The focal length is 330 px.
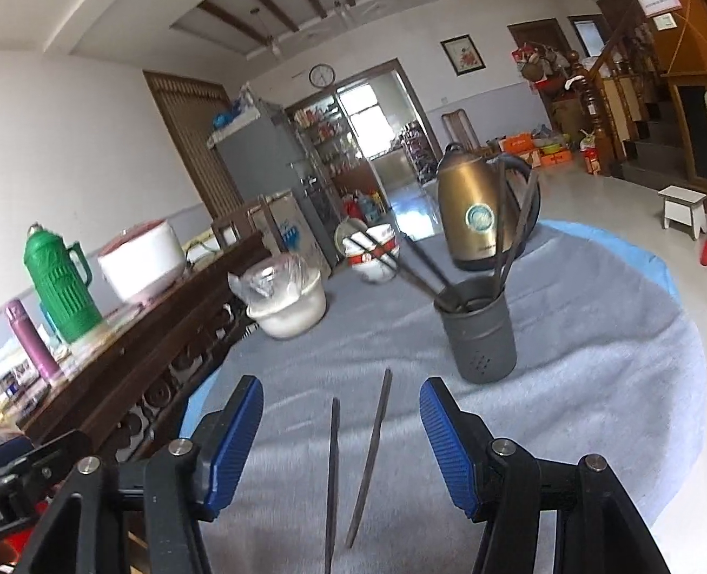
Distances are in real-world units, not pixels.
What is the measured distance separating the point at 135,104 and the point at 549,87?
509.9 centimetres

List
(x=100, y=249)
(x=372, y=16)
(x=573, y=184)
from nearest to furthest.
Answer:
(x=100, y=249), (x=573, y=184), (x=372, y=16)

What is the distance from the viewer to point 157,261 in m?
0.709

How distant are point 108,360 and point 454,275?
66.3 centimetres

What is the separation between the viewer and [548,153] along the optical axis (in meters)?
3.421

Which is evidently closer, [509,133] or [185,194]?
[185,194]

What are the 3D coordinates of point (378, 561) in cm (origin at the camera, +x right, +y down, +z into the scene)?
(2.3, 22.0, 20.0)

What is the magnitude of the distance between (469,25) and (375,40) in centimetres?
141.1

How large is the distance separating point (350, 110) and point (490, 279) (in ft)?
15.761

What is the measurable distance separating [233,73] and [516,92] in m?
3.896

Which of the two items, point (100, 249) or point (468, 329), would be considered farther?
point (100, 249)

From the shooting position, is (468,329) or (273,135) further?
(273,135)

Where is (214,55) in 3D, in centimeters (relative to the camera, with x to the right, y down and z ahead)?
(-150.1, -259.2, 279.4)

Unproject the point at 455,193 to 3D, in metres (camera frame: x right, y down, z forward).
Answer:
(0.183, -0.166, 0.558)

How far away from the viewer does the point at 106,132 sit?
160.3cm

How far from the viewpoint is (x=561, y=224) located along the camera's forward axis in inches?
23.41

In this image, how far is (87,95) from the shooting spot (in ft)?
4.722

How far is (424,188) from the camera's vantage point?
15.598 feet

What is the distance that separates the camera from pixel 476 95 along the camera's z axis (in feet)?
12.745

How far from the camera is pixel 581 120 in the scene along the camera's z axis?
321.9 centimetres

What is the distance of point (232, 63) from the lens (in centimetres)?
325.4

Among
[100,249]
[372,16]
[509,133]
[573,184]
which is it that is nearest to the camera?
[100,249]

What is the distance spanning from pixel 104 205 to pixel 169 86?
173.3 cm
